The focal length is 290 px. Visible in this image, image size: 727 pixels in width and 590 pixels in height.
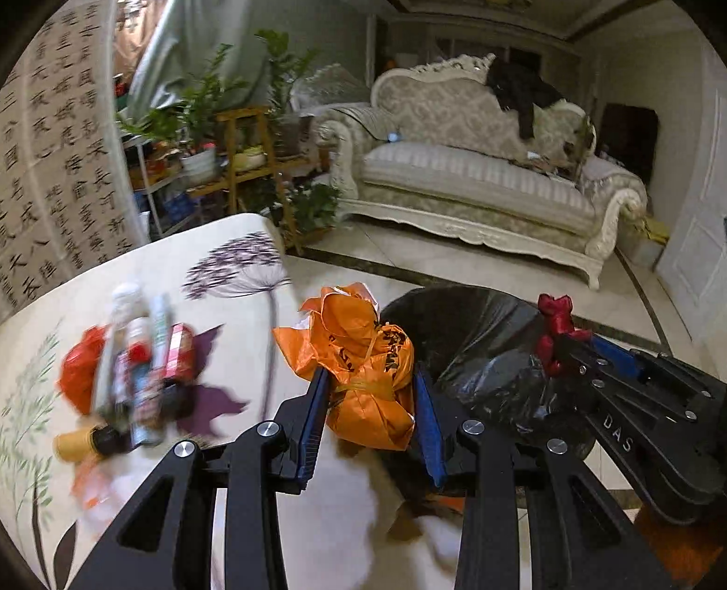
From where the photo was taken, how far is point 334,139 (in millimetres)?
1390

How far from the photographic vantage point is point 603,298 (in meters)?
1.220

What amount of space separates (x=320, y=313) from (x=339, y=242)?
147.0cm

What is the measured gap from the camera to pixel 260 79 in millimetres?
1198

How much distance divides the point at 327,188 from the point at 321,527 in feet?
4.885

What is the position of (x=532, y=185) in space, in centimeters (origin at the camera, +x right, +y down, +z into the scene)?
(82.9, -55.0, 115.6)

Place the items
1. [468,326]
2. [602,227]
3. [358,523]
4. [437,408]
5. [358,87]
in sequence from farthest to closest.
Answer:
[358,87]
[602,227]
[468,326]
[358,523]
[437,408]

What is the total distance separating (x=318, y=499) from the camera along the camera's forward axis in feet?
0.391

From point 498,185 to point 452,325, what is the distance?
1120 millimetres

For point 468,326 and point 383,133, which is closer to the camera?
point 468,326

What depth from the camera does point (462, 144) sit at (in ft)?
5.427

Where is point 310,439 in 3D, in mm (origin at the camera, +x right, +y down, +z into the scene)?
(-16, 43, 77)

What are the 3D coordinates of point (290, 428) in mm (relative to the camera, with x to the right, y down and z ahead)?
(-23, 41, 79)

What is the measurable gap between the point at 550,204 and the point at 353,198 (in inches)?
41.60

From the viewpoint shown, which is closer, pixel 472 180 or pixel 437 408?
pixel 437 408

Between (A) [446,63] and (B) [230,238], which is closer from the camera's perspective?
(B) [230,238]

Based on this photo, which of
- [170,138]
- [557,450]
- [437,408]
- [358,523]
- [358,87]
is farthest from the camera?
[358,87]

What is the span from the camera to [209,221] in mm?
1357

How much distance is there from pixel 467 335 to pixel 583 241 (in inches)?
52.86

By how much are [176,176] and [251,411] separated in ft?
4.533

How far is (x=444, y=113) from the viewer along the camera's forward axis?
160.9 cm

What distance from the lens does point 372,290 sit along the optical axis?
1.247 meters

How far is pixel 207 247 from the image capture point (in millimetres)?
318
